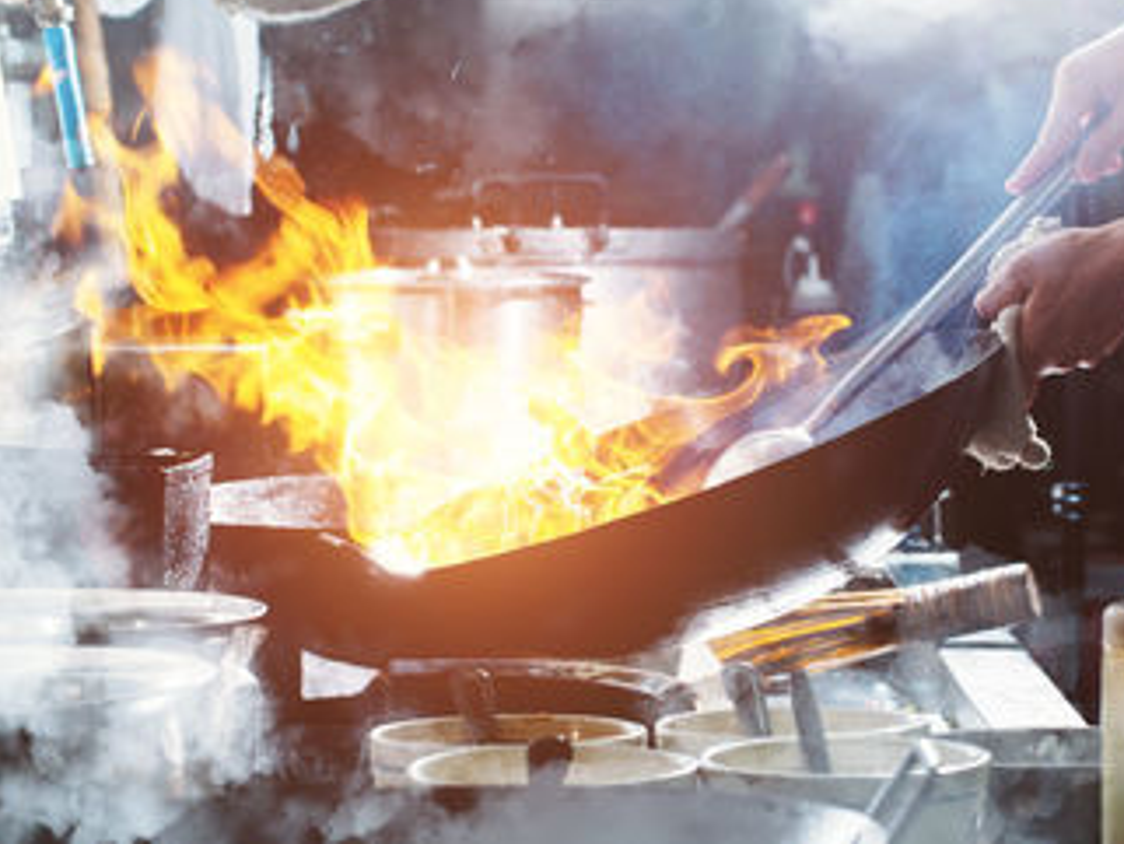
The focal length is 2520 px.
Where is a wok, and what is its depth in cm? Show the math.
Location: (632, 551)
Edge pixels: (218, 586), (954, 467)
Size in the image = √((954 - 218)² + (586 - 467)²) = 746 px
True size ≈ 38.6 cm
Distance from the camera = focal length · true size / size in the image = 2520 · 38.6 / 746 = 130.4 cm
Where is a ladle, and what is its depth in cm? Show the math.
Location: (898, 330)
Edge pixels: (709, 485), (1076, 152)
Size in the image = √((1076 - 709)² + (485 - 152)²) = 496 px
True size ≈ 29.7 cm
Distance from the camera = focal length · true size / size in the image = 2520 · 29.7 / 496 = 150.9 cm
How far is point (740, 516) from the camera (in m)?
1.278
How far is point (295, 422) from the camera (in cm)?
199.5
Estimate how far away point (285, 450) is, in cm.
199.5
